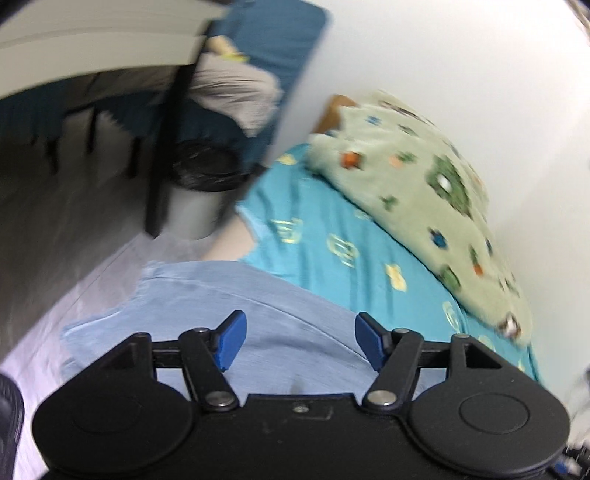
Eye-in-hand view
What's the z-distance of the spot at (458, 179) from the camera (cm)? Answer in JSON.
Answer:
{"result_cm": 69.6}
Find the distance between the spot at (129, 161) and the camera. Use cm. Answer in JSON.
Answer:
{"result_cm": 86.0}
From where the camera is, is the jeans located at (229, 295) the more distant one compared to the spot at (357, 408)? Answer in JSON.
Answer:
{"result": true}
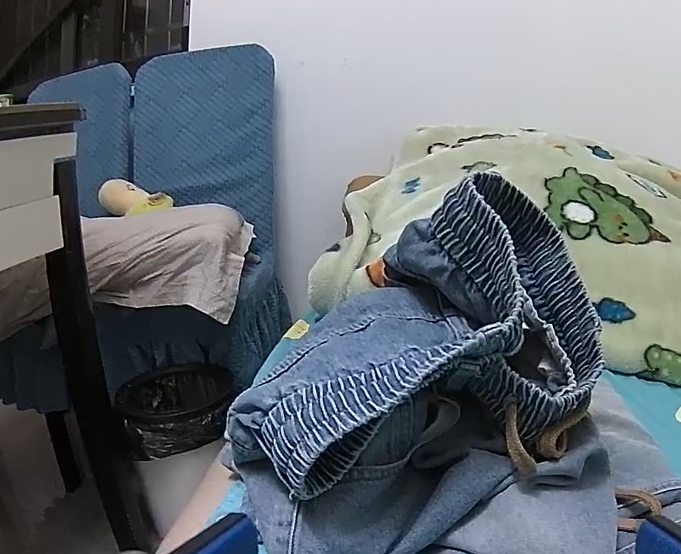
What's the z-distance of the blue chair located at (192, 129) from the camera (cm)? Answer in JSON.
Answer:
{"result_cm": 126.8}
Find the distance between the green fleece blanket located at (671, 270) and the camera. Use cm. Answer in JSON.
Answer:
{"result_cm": 68.0}
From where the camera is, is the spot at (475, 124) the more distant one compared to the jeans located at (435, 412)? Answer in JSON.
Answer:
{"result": true}
